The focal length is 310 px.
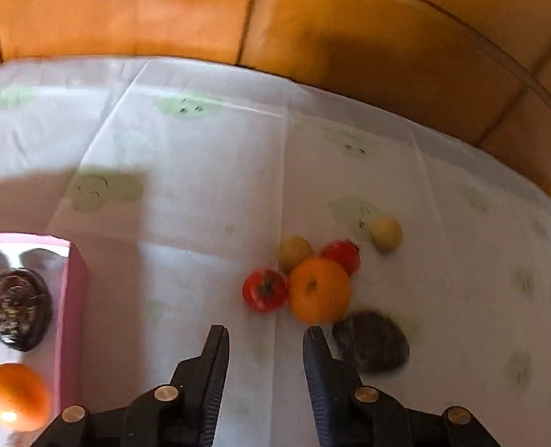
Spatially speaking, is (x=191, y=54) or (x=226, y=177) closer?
(x=226, y=177)

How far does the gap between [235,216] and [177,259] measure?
0.052 m

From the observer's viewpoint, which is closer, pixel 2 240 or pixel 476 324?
pixel 2 240

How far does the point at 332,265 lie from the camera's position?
17.9 cm

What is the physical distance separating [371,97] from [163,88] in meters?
0.261

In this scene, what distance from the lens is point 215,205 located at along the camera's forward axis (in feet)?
0.715

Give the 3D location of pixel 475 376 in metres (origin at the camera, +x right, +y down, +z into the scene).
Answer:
(0.171, 0.123, 0.199)

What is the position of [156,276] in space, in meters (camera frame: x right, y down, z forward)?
(-0.072, 0.031, 0.176)

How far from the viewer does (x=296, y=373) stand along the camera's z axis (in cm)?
16.8

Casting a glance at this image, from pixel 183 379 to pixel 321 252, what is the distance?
14.3cm

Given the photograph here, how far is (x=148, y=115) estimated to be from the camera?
254mm

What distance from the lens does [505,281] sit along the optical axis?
275 millimetres

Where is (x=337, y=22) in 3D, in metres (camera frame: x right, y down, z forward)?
(0.073, -0.234, 0.300)

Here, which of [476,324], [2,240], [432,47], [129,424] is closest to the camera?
[129,424]

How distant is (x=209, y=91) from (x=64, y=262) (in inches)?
8.79

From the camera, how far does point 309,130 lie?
0.300 metres

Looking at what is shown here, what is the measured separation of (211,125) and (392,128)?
22.3cm

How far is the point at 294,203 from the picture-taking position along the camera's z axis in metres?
0.240

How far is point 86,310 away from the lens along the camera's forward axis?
0.151 m

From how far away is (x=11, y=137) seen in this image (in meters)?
0.201

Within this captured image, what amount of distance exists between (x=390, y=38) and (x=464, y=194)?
8.24 inches

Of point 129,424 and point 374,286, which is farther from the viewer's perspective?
point 374,286

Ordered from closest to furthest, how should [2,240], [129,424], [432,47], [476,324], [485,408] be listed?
[129,424], [2,240], [485,408], [476,324], [432,47]
